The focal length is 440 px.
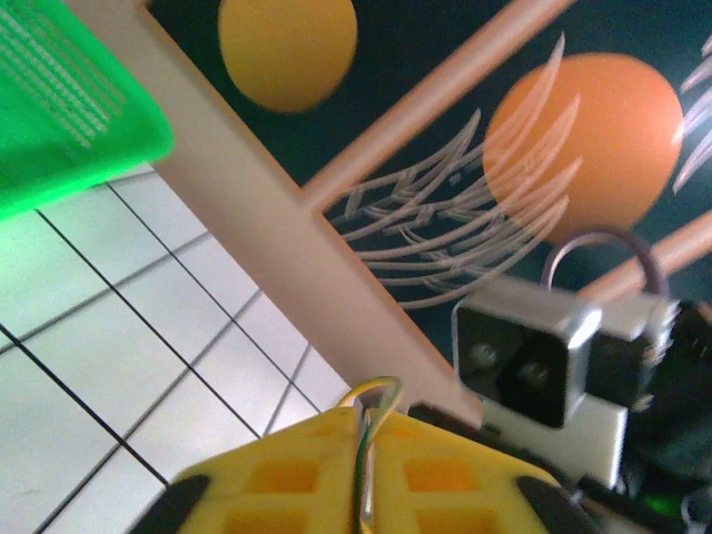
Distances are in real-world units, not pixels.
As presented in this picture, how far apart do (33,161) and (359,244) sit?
0.38 meters

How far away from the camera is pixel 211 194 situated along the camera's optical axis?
616mm

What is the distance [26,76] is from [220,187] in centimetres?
24.6

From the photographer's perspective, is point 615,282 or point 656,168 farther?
point 615,282

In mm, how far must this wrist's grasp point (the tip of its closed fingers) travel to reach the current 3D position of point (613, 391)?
94

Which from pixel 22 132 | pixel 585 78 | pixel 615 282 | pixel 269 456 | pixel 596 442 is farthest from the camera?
pixel 615 282

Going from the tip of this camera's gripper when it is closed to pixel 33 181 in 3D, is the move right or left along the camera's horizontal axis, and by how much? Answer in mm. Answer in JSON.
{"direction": "left", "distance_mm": 203}

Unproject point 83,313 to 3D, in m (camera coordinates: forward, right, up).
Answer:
(0.356, -0.220, -0.036)

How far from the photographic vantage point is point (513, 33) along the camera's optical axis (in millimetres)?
507

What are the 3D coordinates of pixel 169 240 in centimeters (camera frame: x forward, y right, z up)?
(49.7, -20.9, 3.2)

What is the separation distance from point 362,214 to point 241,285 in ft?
0.62

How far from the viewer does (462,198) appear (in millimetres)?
582

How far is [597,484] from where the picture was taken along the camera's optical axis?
15.5cm

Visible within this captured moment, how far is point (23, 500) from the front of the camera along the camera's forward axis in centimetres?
25.3

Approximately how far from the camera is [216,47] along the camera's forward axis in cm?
56.6

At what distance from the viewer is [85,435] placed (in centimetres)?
30.1

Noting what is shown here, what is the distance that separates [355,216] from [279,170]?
121 millimetres

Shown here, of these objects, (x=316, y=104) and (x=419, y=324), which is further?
(x=419, y=324)

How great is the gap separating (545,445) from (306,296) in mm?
511

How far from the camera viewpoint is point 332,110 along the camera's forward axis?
1.873ft

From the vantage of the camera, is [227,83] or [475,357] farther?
[227,83]

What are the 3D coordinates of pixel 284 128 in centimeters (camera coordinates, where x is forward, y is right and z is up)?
(58.7, -9.3, 18.9)

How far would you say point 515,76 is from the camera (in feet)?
1.71

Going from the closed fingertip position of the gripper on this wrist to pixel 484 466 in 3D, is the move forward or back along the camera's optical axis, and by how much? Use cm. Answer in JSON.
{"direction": "back", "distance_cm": 2.7}

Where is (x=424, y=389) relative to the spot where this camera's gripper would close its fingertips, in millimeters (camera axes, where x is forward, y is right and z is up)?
(588, 108, -153)

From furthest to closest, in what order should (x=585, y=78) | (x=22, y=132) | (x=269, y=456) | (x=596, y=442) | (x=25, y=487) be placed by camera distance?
(x=585, y=78) → (x=22, y=132) → (x=25, y=487) → (x=596, y=442) → (x=269, y=456)

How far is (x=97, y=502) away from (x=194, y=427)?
0.10 m
